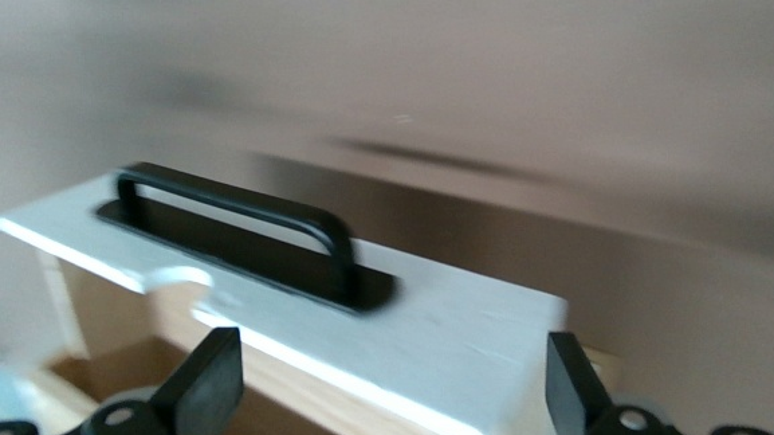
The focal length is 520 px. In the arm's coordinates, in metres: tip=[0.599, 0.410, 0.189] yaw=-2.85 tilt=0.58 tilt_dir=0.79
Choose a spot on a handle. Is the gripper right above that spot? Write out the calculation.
Handle: pixel (302, 218)
Going straight down, the gripper lands at: (563, 151)
Gap right in the picture ≈ -0.070 m
Gap up in the picture ≈ 0.009 m (measured parallel to the ground, though from here the point appears below the landing spot)
Picture right, in the arm's axes = (cos(yaw), sin(yaw)) = (cos(-2.85), sin(-2.85)) = (-0.958, -0.287)
Picture up, in the arm's axes = (-sin(yaw), cos(yaw)) = (0.287, -0.958)
Move = gap right × picture right + gap up × picture up = -0.070 × (-0.958, -0.287) + 0.009 × (0.287, -0.958) = (0.070, 0.011) m
Target = tip + move = (0.599, 0.410) + (0.070, 0.011) = (0.669, 0.421) m
Distance to move = √(0.070² + 0.011²) = 0.071 m
Lined up (within 0.02 m)? 0.071 ≥ 0.02, so no
